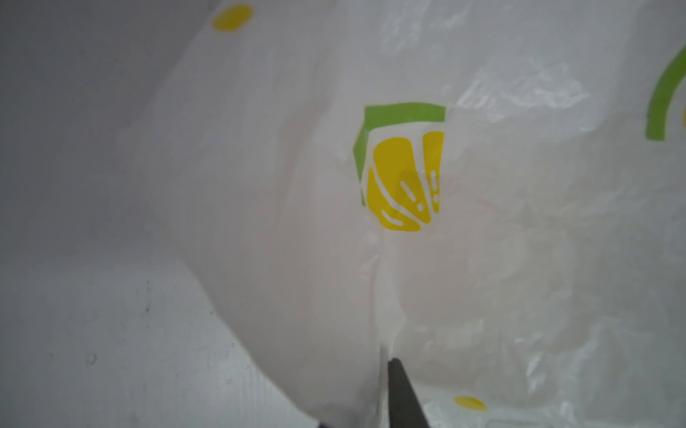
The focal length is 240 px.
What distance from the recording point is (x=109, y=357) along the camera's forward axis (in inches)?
5.41

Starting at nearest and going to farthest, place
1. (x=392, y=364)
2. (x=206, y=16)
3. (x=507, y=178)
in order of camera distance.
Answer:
(x=392, y=364), (x=206, y=16), (x=507, y=178)

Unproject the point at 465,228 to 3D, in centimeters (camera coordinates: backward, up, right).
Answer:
(-19.4, -0.1, 8.5)

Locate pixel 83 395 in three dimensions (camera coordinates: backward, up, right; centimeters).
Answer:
(-13.4, -8.8, -15.6)

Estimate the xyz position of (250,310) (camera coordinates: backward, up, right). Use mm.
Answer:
(-164, -54, -75)

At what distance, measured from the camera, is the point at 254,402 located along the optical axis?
0.17m

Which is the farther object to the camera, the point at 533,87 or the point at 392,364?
the point at 533,87

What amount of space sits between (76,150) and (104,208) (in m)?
0.03

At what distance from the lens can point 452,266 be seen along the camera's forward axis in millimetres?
195

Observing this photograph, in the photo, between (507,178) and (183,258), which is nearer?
(183,258)

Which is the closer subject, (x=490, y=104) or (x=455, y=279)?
(x=490, y=104)

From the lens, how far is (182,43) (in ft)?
0.46

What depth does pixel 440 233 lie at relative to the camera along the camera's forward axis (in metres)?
0.19

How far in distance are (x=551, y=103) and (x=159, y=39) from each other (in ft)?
0.81

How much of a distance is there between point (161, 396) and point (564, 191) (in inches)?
12.14

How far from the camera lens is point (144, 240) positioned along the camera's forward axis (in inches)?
5.52

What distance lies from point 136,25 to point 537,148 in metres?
0.26

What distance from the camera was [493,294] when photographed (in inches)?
7.69

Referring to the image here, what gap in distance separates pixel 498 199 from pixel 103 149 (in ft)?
0.84

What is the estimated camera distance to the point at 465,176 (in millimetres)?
187

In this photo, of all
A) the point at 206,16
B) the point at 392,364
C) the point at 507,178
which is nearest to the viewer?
the point at 392,364

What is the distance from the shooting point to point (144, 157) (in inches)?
5.44
